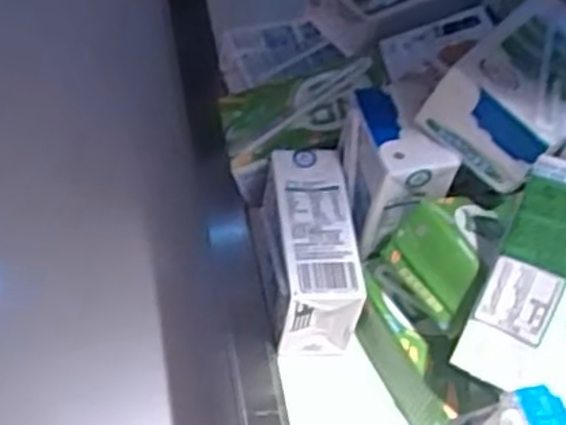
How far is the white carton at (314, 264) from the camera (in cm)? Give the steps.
Edges: (287, 150), (327, 355)
Real size ≈ 12.4 cm
Size in the image = √((327 − 287)² + (355 − 150)²) = 209 px
Focal length ≈ 820 px
Depth = focal length × real size ÷ size in the image = 820 × 12.4 ÷ 209 = 48.7 cm
